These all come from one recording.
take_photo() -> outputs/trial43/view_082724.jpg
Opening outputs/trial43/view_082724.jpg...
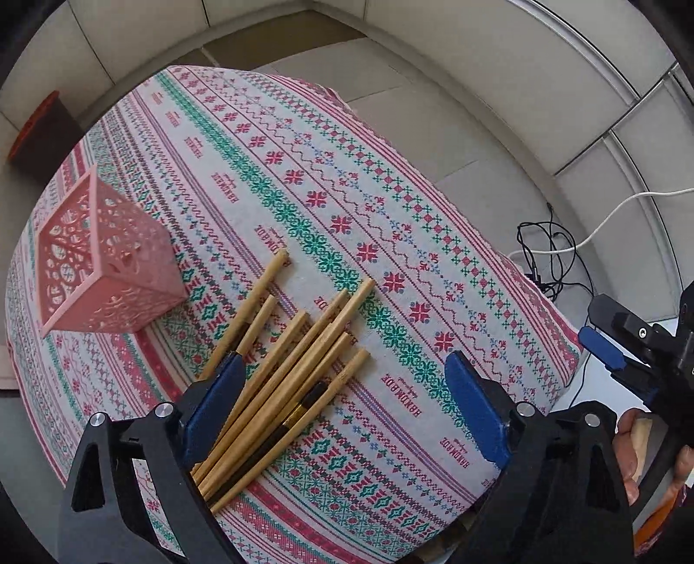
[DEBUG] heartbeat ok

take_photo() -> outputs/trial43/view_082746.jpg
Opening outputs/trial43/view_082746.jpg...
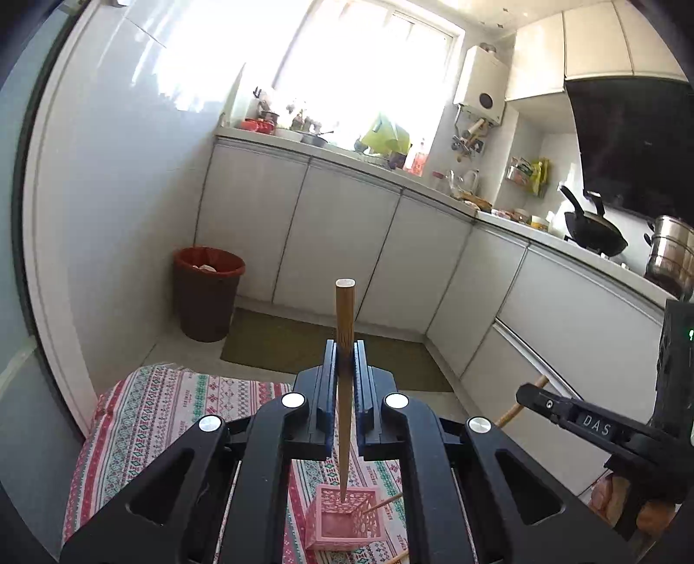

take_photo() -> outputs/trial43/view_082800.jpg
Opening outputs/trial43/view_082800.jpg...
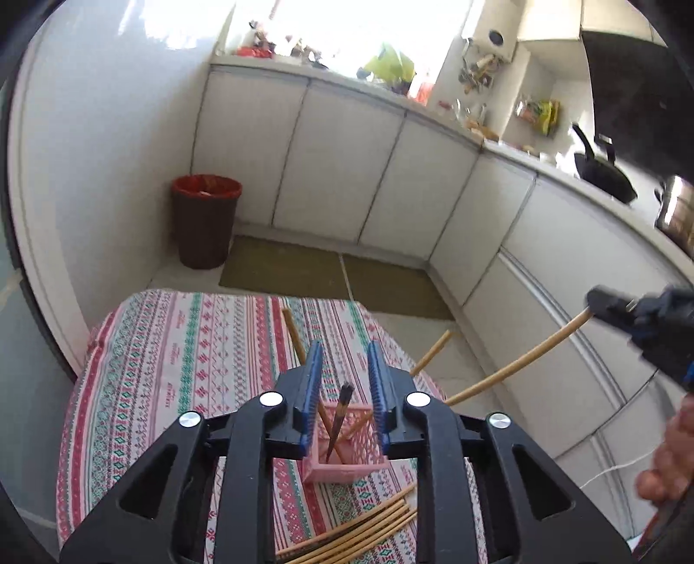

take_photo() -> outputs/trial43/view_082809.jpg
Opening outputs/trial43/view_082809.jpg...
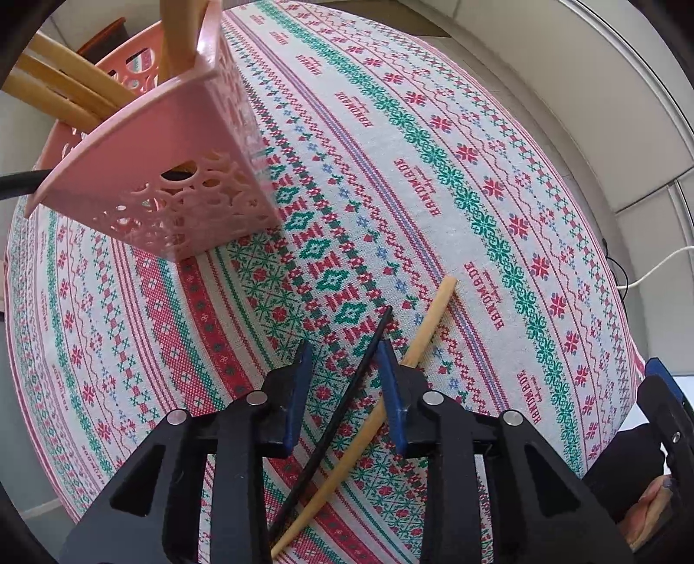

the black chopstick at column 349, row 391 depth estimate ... 4.5 inches.
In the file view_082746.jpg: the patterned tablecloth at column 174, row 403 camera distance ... 14.1 inches.
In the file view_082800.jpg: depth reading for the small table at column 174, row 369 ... 12.4 inches.
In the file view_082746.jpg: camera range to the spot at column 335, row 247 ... 43.7 inches.
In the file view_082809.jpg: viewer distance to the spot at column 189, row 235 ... 4.1 inches.
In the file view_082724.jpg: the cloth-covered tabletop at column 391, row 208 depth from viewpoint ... 8.0 inches.
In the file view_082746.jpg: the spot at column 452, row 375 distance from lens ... 44.1 inches.
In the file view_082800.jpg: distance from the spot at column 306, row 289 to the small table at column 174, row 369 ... 27.5 inches.
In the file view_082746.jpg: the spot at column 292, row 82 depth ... 51.0 inches.
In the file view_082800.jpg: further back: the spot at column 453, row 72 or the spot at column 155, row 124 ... The spot at column 453, row 72.
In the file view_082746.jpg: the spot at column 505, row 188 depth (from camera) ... 52.9 inches.
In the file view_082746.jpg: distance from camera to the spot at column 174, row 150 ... 22.2 inches.
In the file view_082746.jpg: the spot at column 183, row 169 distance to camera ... 26.8 inches.
